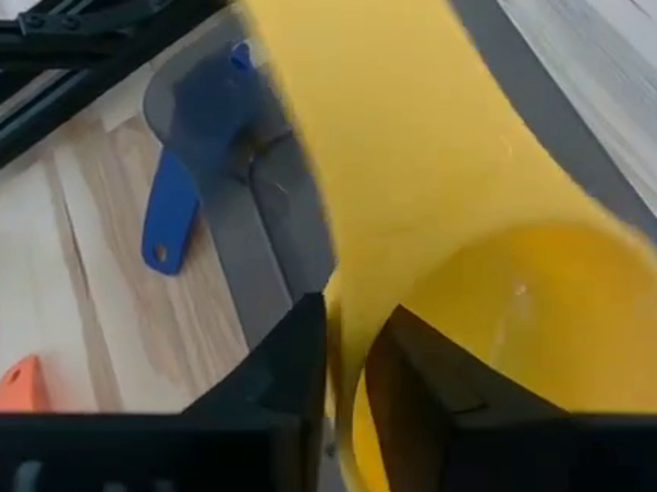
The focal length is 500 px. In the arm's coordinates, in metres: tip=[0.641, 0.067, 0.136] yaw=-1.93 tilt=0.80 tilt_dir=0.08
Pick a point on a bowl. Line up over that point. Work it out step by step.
Bowl: pixel (341, 312)
Spot straight below the gripper: (346, 311)
Offset right in the picture: about 0.005 m
Offset up in the picture: about -0.004 m
Picture right, in the arm's axes = (cos(yaw), sin(yaw)) = (cos(-1.93), sin(-1.93)) = (-0.352, -0.936)
Picture up, in the arm's axes = (-sin(yaw), cos(yaw)) = (0.936, -0.352)
Move = offset right * picture right + offset up * picture up = 0.005 * (-0.352, -0.936) + (-0.004) * (0.936, -0.352) = (-0.006, -0.003) m
Target = tip + move = (0.641, 0.067) + (-0.006, -0.003) = (0.635, 0.064) m
Distance to move = sqrt((-0.006)^2 + (-0.003)^2) = 0.007 m
Lined up to begin with (within 0.02 m)? 0.007 < 0.02, so yes
